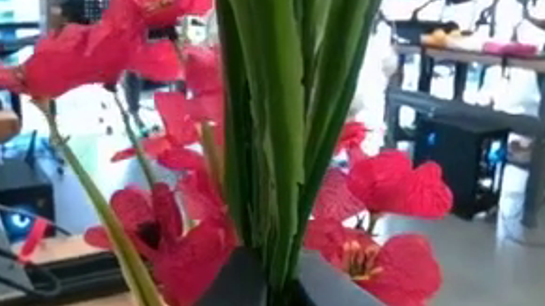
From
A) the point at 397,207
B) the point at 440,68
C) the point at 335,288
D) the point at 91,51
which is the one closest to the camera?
the point at 335,288

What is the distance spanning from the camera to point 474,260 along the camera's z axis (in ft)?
9.503

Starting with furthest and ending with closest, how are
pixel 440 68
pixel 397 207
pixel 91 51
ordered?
pixel 440 68 → pixel 397 207 → pixel 91 51

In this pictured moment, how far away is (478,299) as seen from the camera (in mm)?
2499

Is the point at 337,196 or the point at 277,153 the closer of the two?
the point at 277,153

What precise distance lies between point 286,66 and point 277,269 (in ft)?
0.105

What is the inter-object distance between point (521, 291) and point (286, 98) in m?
2.763

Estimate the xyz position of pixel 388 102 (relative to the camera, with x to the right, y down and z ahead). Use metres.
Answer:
(0.743, -0.327, 4.076)

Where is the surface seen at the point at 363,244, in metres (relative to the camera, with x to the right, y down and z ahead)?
(0.022, 0.022, 0.149)

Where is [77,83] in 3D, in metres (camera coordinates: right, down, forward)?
(-0.046, -0.016, 0.142)

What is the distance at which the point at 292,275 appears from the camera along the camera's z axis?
3.78 inches

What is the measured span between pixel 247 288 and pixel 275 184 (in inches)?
0.72

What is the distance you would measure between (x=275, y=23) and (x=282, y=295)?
1.66 inches

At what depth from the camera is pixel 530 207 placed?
3304 mm

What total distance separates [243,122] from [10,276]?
0.588 m

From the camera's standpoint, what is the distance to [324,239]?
5.78 inches

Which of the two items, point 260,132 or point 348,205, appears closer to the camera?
point 260,132

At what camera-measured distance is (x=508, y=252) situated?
117.52 inches

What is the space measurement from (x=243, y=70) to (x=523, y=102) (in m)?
3.548

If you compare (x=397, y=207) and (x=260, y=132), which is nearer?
(x=260, y=132)

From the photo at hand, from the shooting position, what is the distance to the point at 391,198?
0.162 metres

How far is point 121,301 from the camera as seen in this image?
630mm

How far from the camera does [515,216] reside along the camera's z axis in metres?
3.425
